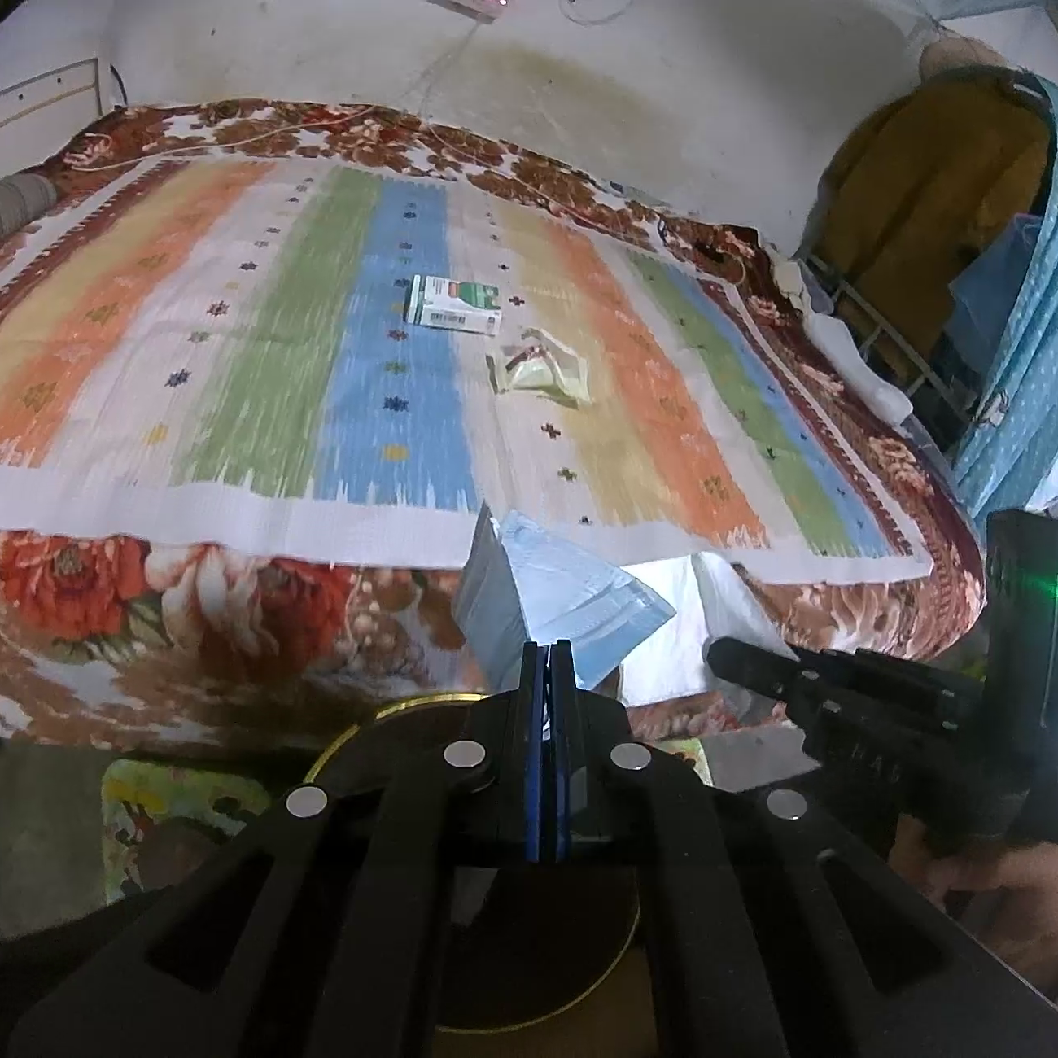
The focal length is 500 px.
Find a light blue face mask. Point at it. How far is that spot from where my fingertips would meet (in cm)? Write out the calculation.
Where the fingertips would meet: at (543, 668), depth ≈ 13.1 cm
Light blue face mask: at (526, 582), depth ≈ 14.8 cm
Ahead = object depth − fingertip depth = 14.8 − 13.1 = 1.7 cm
Right of the fingertips ≈ -0.5 cm
Down from the fingertips ≈ -2.2 cm
Total distance = √(ahead² + right² + down²) = √(1.7² + (-0.5)² + (-2.2)²) = 2.8 cm
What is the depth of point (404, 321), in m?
0.475
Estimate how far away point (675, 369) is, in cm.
65.5
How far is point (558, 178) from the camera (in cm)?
99.7
